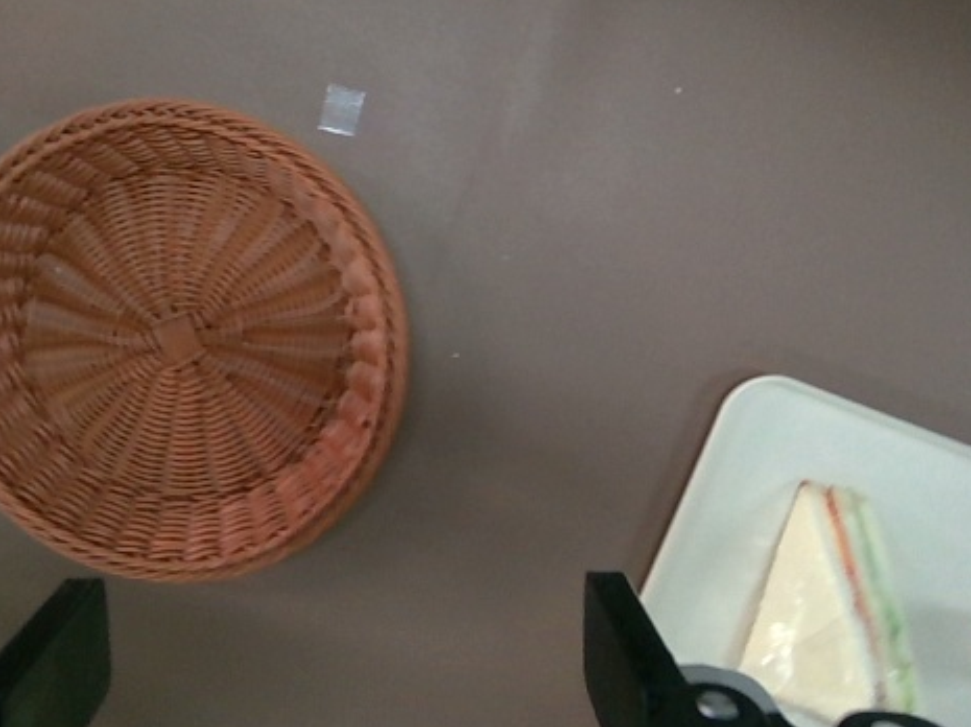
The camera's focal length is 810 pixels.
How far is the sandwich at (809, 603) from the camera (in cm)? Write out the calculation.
True size ≈ 9.1 cm
Edges: (754, 612), (892, 590)
Size in pixels = √((892 − 754)² + (612 − 590)²) = 140 px
Depth = focal length × true size ÷ size in pixels = 810 × 9.1 ÷ 140 = 52.6 cm
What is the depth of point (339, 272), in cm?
51.8
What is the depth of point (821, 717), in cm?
54.3
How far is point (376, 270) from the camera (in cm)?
47.6
